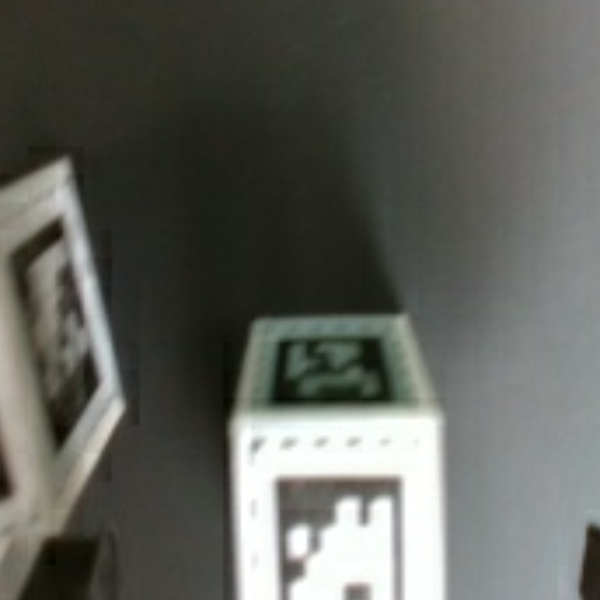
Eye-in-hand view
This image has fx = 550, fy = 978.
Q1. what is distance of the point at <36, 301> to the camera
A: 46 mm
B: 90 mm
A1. B

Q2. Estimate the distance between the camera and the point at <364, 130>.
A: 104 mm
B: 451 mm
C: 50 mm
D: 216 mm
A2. A

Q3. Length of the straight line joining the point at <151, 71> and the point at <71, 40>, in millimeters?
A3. 15 mm

